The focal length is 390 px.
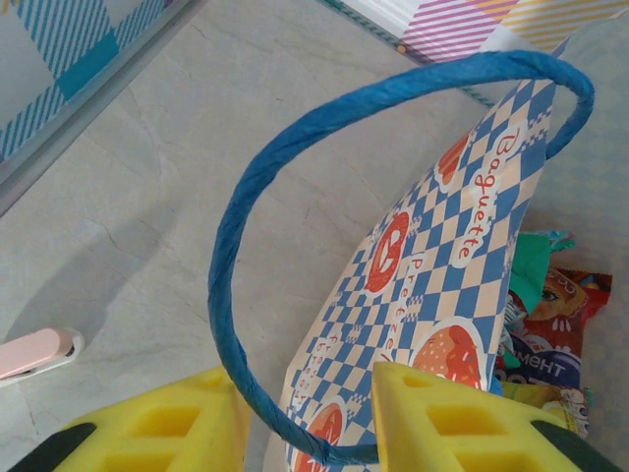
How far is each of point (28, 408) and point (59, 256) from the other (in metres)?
0.12

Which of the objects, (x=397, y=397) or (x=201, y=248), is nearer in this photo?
(x=397, y=397)

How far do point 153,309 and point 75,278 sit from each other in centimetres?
7.0

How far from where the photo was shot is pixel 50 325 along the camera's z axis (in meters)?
0.31

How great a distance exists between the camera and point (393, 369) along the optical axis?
0.275 feet

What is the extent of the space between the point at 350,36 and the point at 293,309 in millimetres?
342

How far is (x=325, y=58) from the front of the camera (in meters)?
0.46

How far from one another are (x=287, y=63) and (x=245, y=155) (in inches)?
5.19

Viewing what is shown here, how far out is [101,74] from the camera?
1.403 ft

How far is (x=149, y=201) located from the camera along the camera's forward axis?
0.36 metres

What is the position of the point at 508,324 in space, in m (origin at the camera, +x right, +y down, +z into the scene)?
(0.121, 0.052, 0.232)

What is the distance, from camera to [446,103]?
48.0 centimetres

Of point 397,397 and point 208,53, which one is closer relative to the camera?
point 397,397

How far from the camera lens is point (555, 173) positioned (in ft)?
0.80

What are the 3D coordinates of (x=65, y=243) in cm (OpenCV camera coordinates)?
(-21.1, 0.5, 33.1)

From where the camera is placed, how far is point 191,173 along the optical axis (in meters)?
0.38

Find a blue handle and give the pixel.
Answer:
(229, 236)

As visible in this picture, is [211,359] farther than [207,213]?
No
